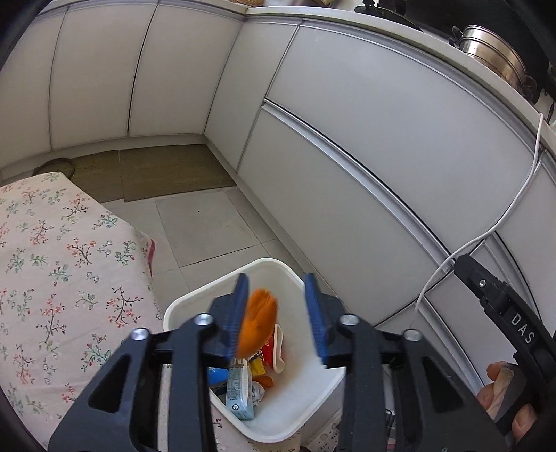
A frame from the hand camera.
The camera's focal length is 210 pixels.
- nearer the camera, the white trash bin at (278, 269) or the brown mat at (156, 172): the white trash bin
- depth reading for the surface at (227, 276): 29.8 centimeters
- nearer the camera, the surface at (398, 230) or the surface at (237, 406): the surface at (237, 406)
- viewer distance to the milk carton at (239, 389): 27.3 centimeters
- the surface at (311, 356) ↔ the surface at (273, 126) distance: 63.7 centimeters
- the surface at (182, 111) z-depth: 82.7 centimeters
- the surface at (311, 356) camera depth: 36.2 centimeters
